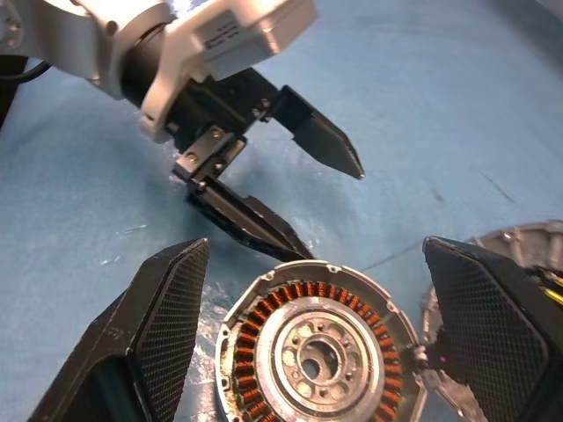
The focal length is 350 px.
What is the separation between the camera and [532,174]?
305 millimetres

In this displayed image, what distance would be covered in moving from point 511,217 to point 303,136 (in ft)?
0.587

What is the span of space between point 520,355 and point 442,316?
3.0cm

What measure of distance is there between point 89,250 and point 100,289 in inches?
1.03

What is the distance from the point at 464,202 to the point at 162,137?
0.741 ft

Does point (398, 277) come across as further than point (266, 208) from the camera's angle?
Yes

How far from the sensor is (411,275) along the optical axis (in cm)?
22.2

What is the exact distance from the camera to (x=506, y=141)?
0.327 meters

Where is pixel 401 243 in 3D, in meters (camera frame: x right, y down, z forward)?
(0.084, 0.022, 0.236)

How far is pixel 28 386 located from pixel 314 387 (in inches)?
5.07

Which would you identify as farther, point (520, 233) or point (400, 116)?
point (400, 116)

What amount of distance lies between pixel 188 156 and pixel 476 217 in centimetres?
21.7

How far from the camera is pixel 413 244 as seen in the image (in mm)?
237

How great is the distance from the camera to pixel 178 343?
78 mm

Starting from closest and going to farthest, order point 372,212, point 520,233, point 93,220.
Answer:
point 520,233, point 93,220, point 372,212

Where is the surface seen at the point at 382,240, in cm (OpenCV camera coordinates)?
(7.0, 2.0, 23.5)

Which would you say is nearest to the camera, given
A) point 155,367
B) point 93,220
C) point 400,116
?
point 155,367

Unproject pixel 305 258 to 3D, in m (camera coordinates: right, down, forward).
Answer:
(0.014, 0.024, 0.176)

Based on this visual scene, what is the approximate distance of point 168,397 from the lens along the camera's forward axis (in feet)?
0.241

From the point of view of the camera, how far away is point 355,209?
246 mm

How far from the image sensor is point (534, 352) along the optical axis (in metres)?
0.061

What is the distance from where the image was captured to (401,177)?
0.899 feet

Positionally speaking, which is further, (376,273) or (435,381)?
(376,273)
